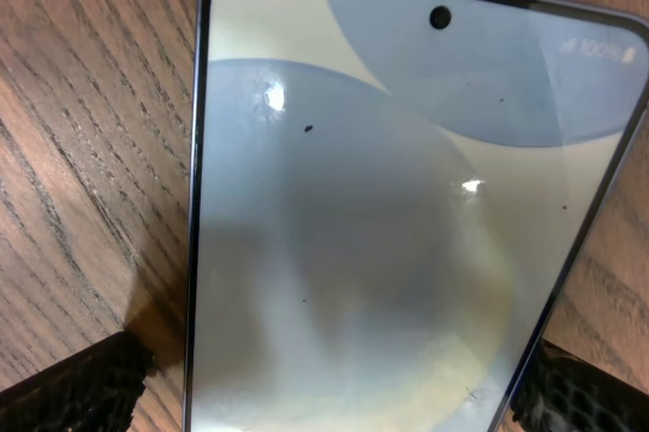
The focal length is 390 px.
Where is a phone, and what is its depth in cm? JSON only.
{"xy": [416, 126], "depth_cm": 7.1}
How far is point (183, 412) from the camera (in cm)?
10.5
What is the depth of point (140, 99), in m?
0.075
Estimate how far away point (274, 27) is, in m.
0.067
